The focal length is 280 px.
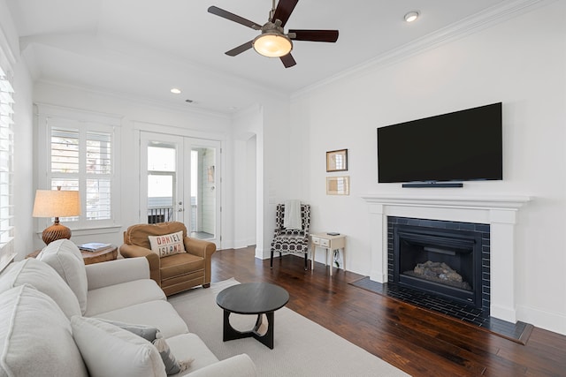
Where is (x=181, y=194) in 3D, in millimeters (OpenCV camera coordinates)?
(-1974, 121, 5512)

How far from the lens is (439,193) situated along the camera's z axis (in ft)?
11.1

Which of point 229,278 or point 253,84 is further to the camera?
point 253,84

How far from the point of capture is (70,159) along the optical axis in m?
4.36

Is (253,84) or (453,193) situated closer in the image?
(453,193)

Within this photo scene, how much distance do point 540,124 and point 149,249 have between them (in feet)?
14.5

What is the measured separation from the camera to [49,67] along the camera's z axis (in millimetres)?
3756

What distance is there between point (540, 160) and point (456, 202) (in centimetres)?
81

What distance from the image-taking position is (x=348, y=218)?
14.6 ft

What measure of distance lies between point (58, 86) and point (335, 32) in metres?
4.21

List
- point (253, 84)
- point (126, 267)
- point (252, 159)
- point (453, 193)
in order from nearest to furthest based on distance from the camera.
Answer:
1. point (126, 267)
2. point (453, 193)
3. point (253, 84)
4. point (252, 159)

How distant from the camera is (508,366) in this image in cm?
211

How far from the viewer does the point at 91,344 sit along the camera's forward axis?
1.04 meters

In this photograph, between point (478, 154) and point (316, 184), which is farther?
point (316, 184)

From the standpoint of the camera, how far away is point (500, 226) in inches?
112

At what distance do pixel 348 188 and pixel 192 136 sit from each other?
327 cm

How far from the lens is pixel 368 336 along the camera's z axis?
2535mm

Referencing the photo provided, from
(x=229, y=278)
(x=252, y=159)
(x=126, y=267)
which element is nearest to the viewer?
(x=126, y=267)

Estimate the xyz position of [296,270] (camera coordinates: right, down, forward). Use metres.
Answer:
(0.22, 1.31, 4.52)

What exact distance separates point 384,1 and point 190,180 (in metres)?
4.37

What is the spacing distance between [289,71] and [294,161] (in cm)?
165

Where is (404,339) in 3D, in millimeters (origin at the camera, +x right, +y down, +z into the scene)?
(1066, 1325, 2479)

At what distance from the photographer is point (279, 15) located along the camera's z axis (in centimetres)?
245
